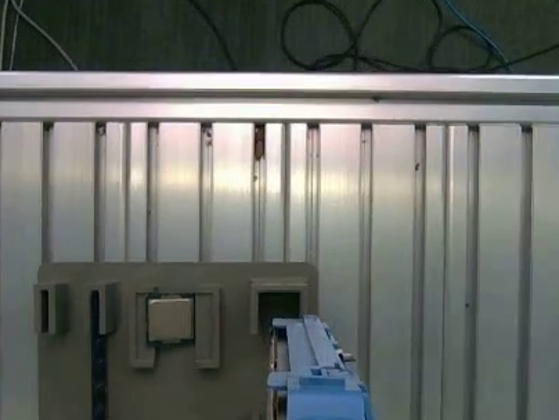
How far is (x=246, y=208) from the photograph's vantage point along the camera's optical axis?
413mm

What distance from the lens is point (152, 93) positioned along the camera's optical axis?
1.379 ft

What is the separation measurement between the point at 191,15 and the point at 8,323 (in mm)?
1043

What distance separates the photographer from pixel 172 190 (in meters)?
0.415

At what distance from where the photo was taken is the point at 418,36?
130.0 cm

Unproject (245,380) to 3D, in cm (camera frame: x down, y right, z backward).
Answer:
(12.5, -2.5, -39.6)

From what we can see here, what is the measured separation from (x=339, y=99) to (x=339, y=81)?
1.3 cm

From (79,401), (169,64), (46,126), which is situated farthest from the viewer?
(169,64)

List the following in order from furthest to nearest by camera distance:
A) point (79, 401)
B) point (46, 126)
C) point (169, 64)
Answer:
point (169, 64)
point (46, 126)
point (79, 401)

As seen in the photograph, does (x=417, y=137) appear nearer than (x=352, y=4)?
Yes

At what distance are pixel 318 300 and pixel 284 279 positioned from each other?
0.112 ft

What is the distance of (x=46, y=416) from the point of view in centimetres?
39.6

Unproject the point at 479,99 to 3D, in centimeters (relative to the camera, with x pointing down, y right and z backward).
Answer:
(-8.3, 15.1, -42.0)

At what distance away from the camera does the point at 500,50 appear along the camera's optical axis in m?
1.301

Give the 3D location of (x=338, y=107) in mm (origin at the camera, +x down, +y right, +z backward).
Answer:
(-76, 44, -418)

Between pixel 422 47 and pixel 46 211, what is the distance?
3.556 ft

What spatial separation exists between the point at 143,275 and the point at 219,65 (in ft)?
3.204

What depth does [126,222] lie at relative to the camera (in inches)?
16.32

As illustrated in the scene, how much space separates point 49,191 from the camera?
1.381ft

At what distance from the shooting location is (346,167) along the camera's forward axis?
1.362ft

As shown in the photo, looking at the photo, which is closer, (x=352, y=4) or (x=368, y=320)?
(x=368, y=320)

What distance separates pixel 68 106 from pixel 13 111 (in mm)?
42
